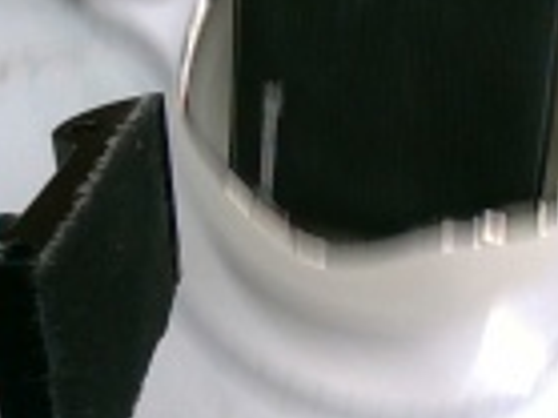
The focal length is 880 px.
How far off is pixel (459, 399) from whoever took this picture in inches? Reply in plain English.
It's 10.9 inches away.
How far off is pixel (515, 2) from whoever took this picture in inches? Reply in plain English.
It's 8.9 inches away.
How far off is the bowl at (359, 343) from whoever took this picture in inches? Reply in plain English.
It's 11.1 inches away.
